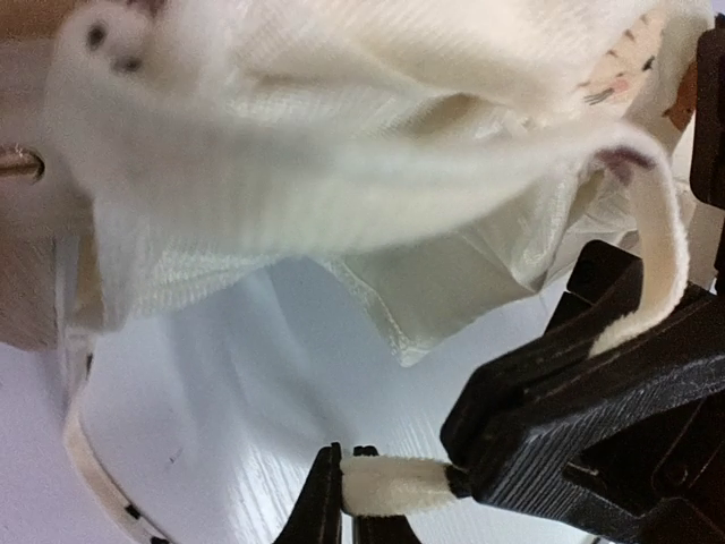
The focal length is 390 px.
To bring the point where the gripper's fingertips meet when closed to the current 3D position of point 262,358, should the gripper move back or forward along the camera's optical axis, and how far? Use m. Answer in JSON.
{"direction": "forward", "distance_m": 0.062}

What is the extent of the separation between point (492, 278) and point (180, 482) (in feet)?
0.43

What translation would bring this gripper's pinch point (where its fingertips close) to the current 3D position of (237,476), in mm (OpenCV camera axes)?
(-45, 31, 40)

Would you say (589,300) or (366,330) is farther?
(366,330)

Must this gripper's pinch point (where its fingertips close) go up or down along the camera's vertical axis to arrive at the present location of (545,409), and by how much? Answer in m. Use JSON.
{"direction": "up", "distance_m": 0.034}

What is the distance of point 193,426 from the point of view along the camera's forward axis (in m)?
0.13

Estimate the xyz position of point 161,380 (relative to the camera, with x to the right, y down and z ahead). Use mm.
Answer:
(-73, 44, 132)

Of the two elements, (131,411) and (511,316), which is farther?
(511,316)

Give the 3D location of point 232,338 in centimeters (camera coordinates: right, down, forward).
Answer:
(-4.9, 3.0, 15.2)

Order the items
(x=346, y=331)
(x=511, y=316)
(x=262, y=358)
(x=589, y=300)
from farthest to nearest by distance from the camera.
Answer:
1. (x=511, y=316)
2. (x=346, y=331)
3. (x=262, y=358)
4. (x=589, y=300)

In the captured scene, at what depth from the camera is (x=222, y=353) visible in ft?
0.48

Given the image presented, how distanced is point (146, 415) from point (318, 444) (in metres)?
0.07

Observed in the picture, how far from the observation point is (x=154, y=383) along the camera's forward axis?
13.0 centimetres

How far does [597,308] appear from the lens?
2.62 inches

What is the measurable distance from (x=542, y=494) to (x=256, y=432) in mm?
123

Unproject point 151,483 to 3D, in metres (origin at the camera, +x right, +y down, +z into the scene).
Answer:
(-0.075, 0.082, 0.116)

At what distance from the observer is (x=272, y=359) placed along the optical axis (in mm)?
157

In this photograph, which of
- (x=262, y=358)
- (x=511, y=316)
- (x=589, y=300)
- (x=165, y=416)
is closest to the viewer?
(x=589, y=300)

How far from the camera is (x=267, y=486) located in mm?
138

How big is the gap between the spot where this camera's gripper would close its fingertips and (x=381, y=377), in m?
0.09

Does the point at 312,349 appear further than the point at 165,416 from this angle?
Yes

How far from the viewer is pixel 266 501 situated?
5.31 inches

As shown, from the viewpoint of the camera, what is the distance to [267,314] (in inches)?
6.40

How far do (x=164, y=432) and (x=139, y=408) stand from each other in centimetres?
1.3

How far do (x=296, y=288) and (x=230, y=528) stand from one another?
0.11m

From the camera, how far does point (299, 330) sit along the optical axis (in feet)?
0.55

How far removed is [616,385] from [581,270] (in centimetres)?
7.6
